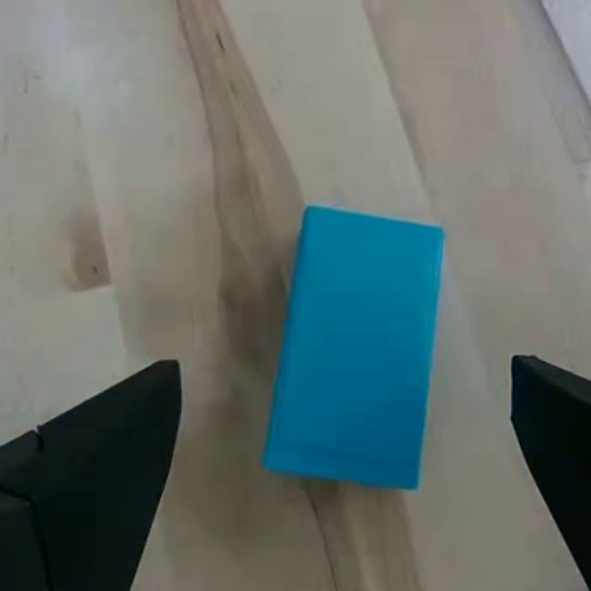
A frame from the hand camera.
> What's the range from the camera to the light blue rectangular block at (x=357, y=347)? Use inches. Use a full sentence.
Looking through the camera, the light blue rectangular block at (x=357, y=347) is about 5.1 inches away.
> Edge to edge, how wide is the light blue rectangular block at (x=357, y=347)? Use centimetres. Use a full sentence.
The true width of the light blue rectangular block at (x=357, y=347) is 3.6 centimetres.
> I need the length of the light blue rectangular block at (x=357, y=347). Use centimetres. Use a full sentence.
The longest side of the light blue rectangular block at (x=357, y=347) is approximately 6.3 centimetres.
